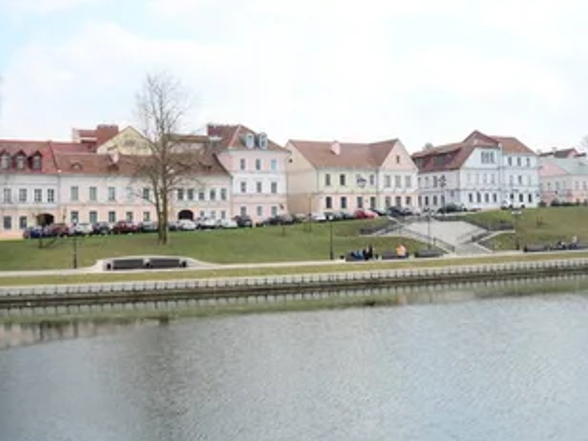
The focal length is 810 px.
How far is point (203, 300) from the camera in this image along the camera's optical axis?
172 ft

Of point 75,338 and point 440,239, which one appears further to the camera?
point 440,239

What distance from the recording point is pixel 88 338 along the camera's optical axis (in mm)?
38210

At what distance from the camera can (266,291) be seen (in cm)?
5443

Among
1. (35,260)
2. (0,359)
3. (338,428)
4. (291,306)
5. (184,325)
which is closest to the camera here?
(338,428)

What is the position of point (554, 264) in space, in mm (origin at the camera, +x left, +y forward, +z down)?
(-21489, 67792, 3557)

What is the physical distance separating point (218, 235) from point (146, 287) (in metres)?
19.4

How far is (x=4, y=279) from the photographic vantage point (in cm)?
5114

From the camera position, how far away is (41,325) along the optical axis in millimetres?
42570

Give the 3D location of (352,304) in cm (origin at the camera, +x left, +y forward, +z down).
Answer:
(-360, 5079, 518)

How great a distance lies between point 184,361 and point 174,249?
3385 cm

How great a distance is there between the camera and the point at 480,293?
55807 mm

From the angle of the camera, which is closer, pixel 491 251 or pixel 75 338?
pixel 75 338

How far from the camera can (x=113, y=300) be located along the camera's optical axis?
50.6m

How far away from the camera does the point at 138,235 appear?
70709 millimetres

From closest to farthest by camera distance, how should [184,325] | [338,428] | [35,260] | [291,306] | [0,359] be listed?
[338,428]
[0,359]
[184,325]
[291,306]
[35,260]

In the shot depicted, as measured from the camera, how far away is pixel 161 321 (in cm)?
4352

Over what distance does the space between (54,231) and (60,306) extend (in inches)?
949

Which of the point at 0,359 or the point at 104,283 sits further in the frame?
the point at 104,283

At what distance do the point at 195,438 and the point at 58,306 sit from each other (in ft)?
96.3

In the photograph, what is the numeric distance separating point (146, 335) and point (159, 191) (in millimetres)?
30773

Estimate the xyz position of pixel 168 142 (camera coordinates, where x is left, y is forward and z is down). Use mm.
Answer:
(10795, 68926, -6754)

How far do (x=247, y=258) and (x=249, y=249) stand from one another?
2.79m
